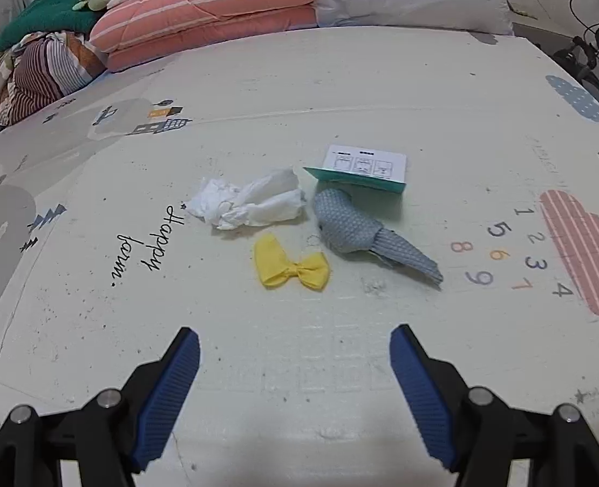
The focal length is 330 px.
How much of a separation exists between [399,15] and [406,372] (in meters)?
0.774

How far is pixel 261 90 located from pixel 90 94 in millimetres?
544

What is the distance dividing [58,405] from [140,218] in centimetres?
21.6

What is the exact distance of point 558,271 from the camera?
241 mm

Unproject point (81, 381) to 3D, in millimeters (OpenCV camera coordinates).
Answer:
(-191, 120, 226)

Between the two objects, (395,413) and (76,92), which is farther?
(76,92)

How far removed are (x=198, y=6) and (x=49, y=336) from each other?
0.732m

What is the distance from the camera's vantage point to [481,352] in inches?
8.50

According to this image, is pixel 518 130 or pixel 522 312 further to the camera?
pixel 518 130

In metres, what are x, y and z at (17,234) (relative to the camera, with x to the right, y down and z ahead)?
(-0.422, -0.015, 0.363)

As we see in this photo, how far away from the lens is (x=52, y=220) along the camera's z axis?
339mm

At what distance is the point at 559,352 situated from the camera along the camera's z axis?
0.648ft

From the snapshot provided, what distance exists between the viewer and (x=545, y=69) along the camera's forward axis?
48.1 centimetres

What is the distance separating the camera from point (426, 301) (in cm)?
24.9

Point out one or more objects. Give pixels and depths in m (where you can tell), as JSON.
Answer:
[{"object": "grey knitted cloth", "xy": [359, 234], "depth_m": 0.266}, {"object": "teal-edged leaflet", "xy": [366, 167]}, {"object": "yellow fabric bow", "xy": [292, 267], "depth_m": 0.278}, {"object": "printed foam play mat", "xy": [292, 382], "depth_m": 0.225}]

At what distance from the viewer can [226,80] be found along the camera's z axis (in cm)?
52.7

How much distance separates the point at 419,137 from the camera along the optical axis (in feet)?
1.217

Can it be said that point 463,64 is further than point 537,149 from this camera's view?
Yes
